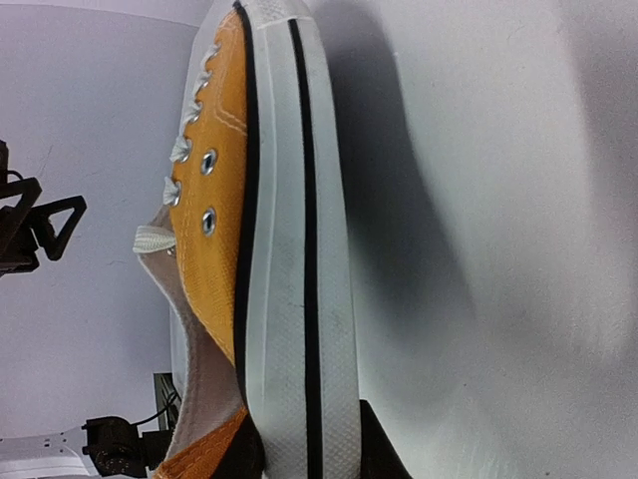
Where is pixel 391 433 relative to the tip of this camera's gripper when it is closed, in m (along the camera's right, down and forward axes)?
(0.032, 0.032, 0.035)

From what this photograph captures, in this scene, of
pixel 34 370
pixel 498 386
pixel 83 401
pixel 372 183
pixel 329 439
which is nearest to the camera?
pixel 329 439

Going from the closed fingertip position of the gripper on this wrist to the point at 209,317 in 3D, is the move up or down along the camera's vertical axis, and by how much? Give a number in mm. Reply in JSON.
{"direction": "up", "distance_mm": 27}

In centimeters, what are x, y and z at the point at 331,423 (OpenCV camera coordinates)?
(0.4, 4.2, 7.1)

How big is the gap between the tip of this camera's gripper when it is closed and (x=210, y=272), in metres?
0.053

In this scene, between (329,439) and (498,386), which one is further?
(498,386)

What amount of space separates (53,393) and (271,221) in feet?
2.249

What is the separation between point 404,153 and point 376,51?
0.058 metres

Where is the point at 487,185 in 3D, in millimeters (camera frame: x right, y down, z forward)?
(57, -18, 100)

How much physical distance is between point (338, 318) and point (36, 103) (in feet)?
2.373

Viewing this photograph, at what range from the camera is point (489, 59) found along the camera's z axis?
9.7cm

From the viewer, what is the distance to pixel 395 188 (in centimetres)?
13.7

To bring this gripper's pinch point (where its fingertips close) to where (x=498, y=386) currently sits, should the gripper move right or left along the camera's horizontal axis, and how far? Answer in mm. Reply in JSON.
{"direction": "right", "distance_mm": 57}

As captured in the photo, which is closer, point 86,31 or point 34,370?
point 34,370

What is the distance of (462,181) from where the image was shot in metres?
0.109

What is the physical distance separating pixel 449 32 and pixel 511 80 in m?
0.037

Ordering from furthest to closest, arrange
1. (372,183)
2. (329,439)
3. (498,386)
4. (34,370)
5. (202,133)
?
(34,370) > (372,183) > (202,133) > (498,386) > (329,439)

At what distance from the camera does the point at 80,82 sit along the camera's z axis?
20.67 inches

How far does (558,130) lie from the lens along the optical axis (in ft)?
0.257

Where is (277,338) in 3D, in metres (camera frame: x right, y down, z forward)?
(-0.008, 0.023, 0.076)

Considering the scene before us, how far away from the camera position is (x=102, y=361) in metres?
0.539

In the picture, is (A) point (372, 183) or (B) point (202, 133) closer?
(B) point (202, 133)

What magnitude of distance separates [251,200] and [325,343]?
4.1 centimetres

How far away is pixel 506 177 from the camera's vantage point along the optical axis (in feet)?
0.310

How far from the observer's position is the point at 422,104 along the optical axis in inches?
4.89

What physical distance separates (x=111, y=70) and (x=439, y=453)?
0.771 meters

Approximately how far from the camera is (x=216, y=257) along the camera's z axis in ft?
0.320
